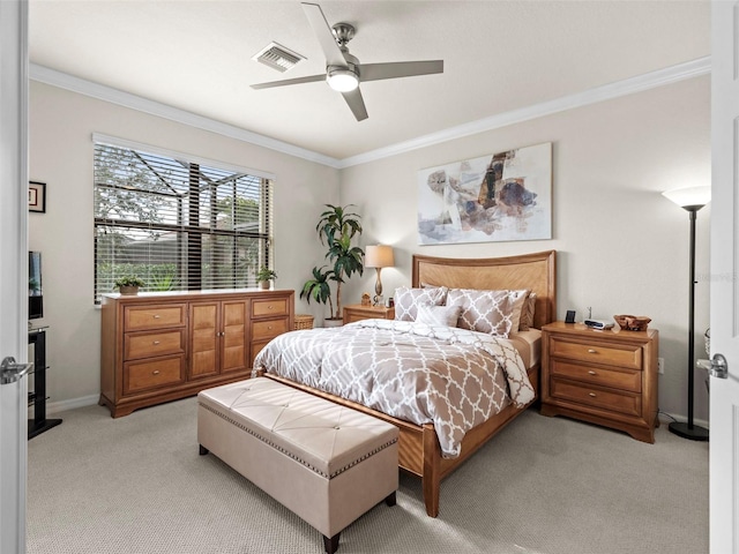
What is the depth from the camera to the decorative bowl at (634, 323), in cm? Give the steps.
Opposite edges: (613, 318), (651, 321)
Physical size across the line of sight ≈ 29.7 cm
Apparent size = √((651 - 613)² + (321 - 318)²) = 38 px
Focal length ≈ 370 px
Distance from the camera = focal length · physical size / apparent size = 370 · 29.7 / 38 = 289.2 cm
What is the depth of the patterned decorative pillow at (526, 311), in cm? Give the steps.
Opposite edges: (530, 292), (525, 330)
Physical size across the line of sight ≈ 37.5 cm
Apparent size = √((530 - 525)² + (330 - 292)²) = 38 px
Distance from the camera = focal length · physical size / apparent size = 370 · 37.5 / 38 = 365.1 cm
